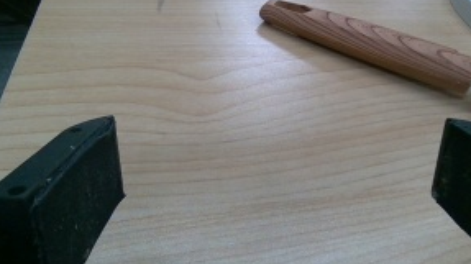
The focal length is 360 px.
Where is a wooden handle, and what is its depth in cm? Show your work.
Pixel: (414, 58)
Opposite edges: (366, 60), (379, 27)
Apparent span = sqrt((379 - 366)**2 + (60 - 27)**2) = 35 px
Physical span ~ 1.8 cm
Distance = focal length * physical span / apparent span = 360 * 1.8 / 35 = 18.5 cm
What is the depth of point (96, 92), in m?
0.167
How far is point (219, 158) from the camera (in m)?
0.147
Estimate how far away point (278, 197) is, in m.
0.137
